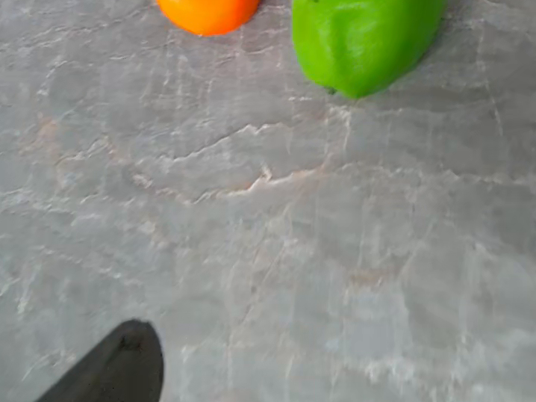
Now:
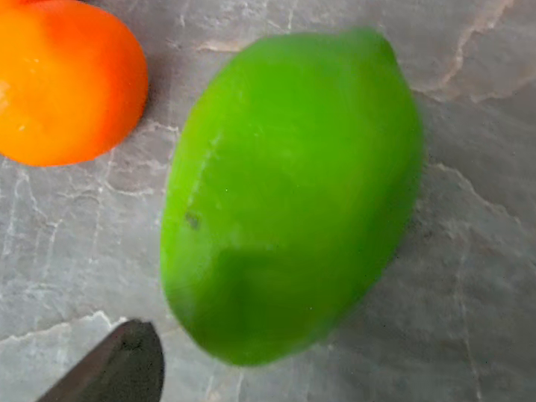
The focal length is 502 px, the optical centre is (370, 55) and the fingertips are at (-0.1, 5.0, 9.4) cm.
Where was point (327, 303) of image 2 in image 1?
[393, 40]
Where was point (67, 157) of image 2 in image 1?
[219, 27]
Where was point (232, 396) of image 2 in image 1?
[341, 151]
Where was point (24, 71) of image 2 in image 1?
out of view
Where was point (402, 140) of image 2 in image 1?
out of view
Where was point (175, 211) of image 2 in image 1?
out of view
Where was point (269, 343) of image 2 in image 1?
[366, 77]
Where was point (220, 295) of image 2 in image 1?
[335, 43]
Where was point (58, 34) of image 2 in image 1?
out of view
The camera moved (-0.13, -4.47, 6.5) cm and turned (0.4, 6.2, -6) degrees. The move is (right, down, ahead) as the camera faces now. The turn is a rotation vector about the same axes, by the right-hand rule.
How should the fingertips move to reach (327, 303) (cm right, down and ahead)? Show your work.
In image 1: (393, 40)
Lens distortion: small
Without the rotation = (393, 40) rotated by (-0.4, -6.2, 6) degrees = (340, 43)
Shift in y = 43 - 303 = -260 px
Pixels from centre = 43 - 55 = -12 px
Depth = (focal length × move down - pixels from centre × move ahead) / shift = (502 × (-4.47) - (-12) × 6.5) / (-260) = (-2243.94 - (-78)) / (-260) = -2165.94 / (-260) = 8.3 cm
Right of the camera ≈ -0.7 cm
Down from the camera ≈ 3.8 cm
Offset = (right, down, depth) - fingertips = (-0.7, 3.8, 8.3) - (-0.1, 5.0, 9.4) = (-0.6, -1.2, -1.1) cm
Between the fingers? maybe
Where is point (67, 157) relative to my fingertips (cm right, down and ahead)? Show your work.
In image 1: (219, 27)
Lens distortion: small
Without the rotation = (219, 27) rotated by (-0.4, -6.2, 6) degrees = (162, 10)
Shift in y = 10 - 157 = -147 px
Pixels from centre = 10 - 55 = -45 px
Depth = (focal length × move down - pixels from centre × move ahead) / shift = (502 × (-4.47) - (-45) × 6.5) / (-147) = (-2243.94 - (-292.5)) / (-147) = -1951.44 / (-147) = 13.3 cm
Right of the camera ≈ -8.0 cm
Down from the camera ≈ 2.5 cm
Offset = (right, down, depth) - fingertips = (-8.0, 2.5, 13.3) - (-0.1, 5.0, 9.4) = (-7.9, -2.5, 3.9) cm
Between the fingers? no
